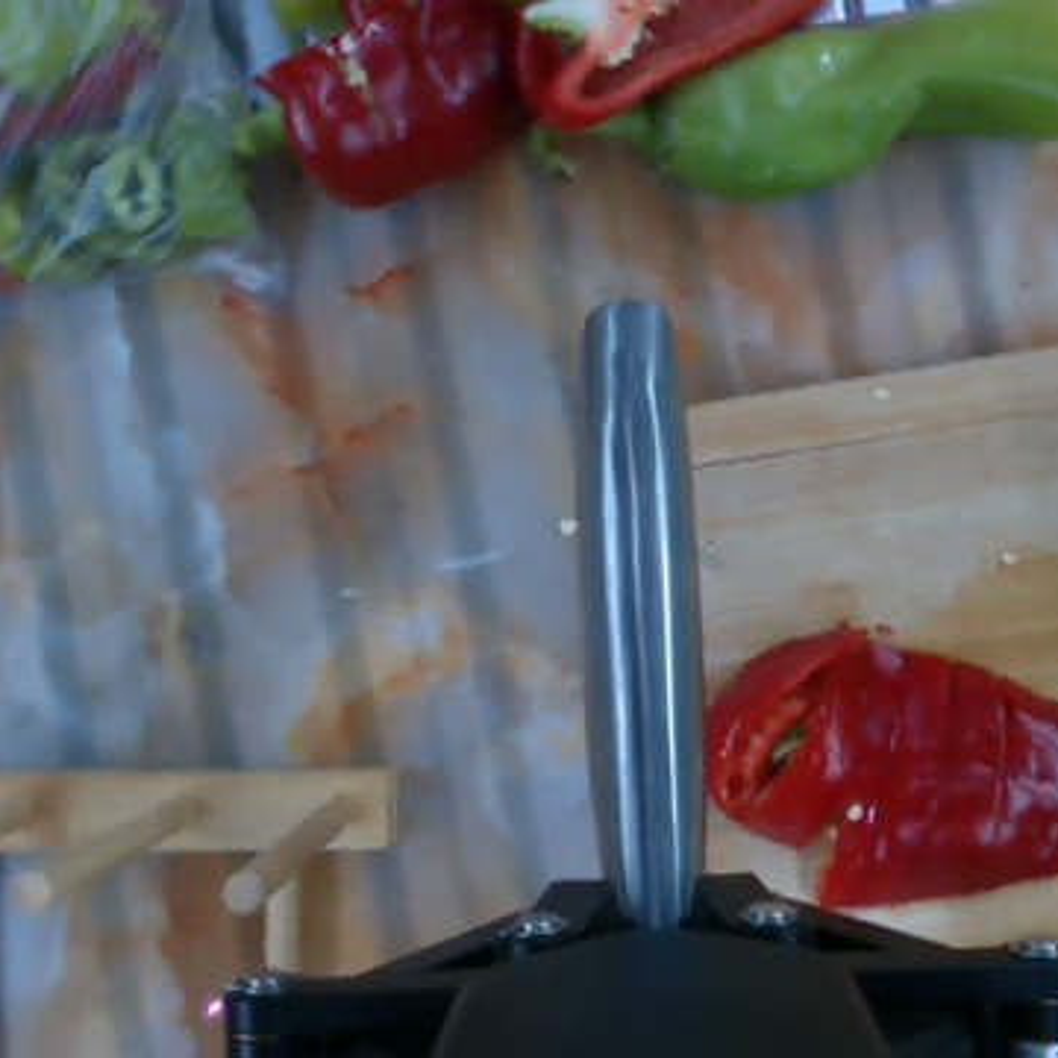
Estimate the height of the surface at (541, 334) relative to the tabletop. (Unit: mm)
Its height is 0 mm.
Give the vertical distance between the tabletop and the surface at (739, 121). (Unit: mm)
It's 29 mm up.
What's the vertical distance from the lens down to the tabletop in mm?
It's 390 mm up.
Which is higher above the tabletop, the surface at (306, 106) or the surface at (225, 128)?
It's the surface at (306, 106).
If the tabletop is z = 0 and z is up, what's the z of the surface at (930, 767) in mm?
Its height is 31 mm.
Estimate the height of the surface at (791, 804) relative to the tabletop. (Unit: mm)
Its height is 29 mm.
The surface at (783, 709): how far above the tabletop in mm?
Its height is 34 mm.
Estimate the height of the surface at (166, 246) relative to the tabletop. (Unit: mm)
Its height is 16 mm.
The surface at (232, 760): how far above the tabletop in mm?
Its height is 0 mm.
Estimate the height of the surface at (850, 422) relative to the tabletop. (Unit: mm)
It's 17 mm up.
